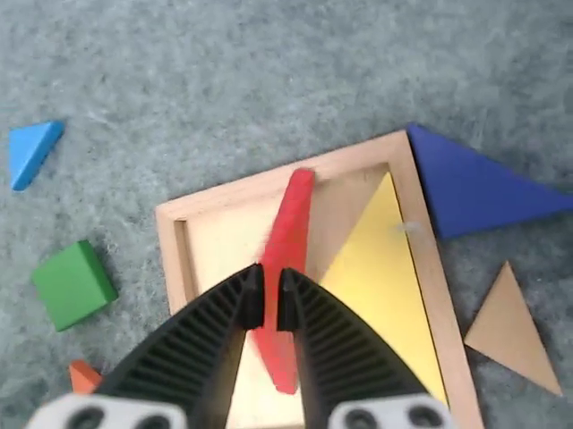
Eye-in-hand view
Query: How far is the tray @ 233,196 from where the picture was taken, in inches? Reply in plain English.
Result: About 7.2 in from the camera.
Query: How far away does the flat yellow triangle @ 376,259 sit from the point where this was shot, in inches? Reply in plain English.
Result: Approximately 6.4 in.
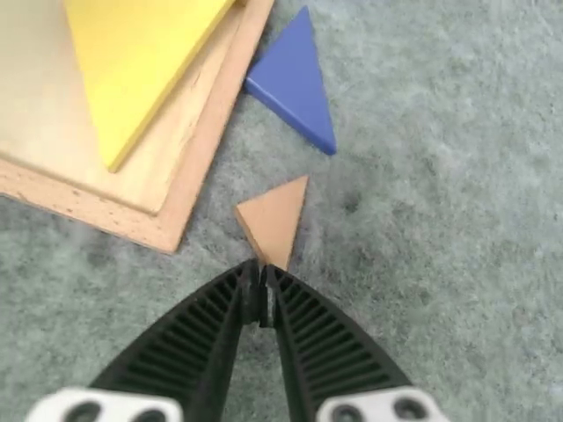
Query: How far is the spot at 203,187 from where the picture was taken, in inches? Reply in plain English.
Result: About 6.1 in from the camera.
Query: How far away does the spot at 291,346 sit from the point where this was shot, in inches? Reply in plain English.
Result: Approximately 3.6 in.
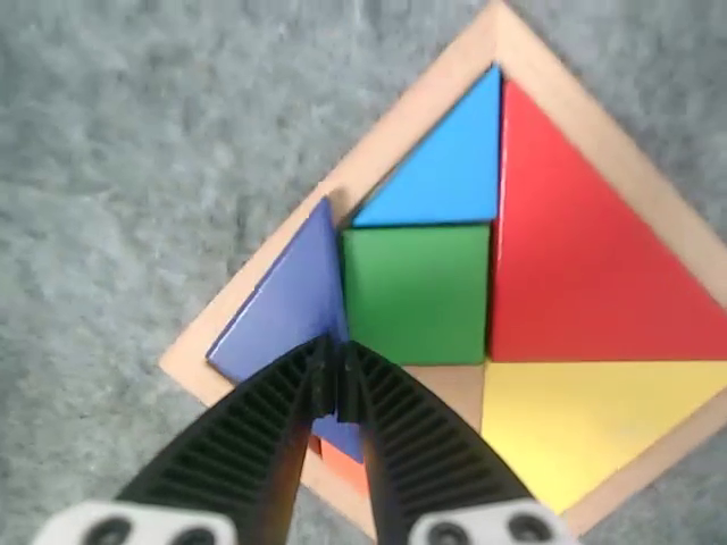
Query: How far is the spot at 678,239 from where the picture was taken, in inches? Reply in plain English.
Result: About 4.9 in from the camera.
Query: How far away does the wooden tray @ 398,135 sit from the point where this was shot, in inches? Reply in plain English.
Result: Approximately 4.7 in.
